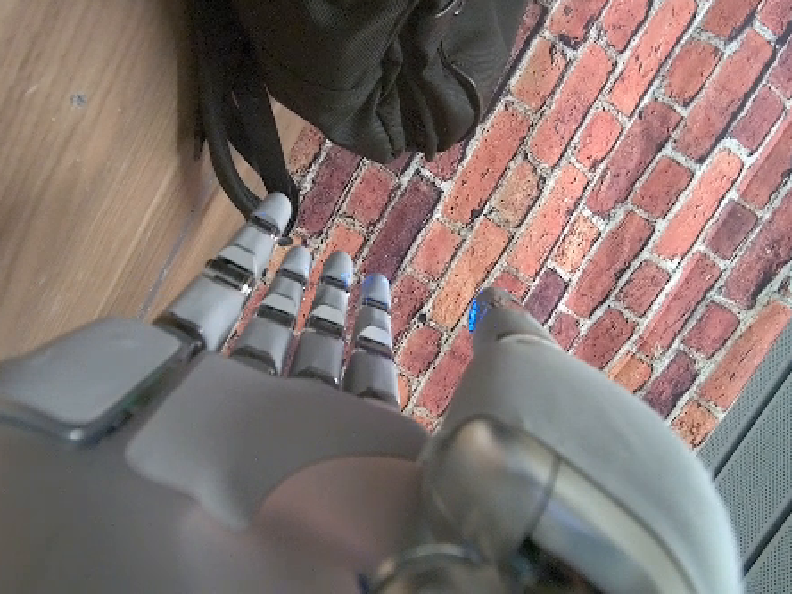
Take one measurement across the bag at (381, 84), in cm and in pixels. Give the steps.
Actual size ≈ 21.9 cm
Edge pixels: (198, 84), (496, 84)
Size in pixels = 496 - 198 = 298 px
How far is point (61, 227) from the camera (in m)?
0.227
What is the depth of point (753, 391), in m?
1.281
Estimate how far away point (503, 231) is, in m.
0.666
